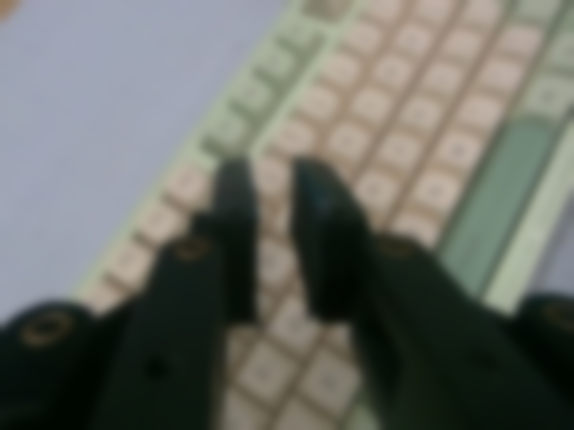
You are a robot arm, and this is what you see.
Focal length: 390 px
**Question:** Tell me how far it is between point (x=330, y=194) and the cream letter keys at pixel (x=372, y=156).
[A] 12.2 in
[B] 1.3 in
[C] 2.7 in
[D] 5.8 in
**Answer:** C

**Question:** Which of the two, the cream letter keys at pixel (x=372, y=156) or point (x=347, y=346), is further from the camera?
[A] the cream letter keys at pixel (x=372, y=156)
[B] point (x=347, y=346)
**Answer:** A

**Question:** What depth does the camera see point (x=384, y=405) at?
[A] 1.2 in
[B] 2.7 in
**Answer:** B

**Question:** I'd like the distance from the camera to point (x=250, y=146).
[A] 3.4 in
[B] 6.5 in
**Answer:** B

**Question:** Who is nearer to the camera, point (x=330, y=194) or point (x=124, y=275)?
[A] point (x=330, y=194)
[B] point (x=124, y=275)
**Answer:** A

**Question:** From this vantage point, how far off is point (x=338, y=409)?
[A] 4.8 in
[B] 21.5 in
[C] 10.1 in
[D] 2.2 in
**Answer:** A

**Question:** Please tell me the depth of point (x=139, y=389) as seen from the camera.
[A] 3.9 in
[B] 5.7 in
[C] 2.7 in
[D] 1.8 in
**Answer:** D

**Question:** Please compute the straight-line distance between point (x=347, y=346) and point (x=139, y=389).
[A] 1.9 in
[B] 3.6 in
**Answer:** B

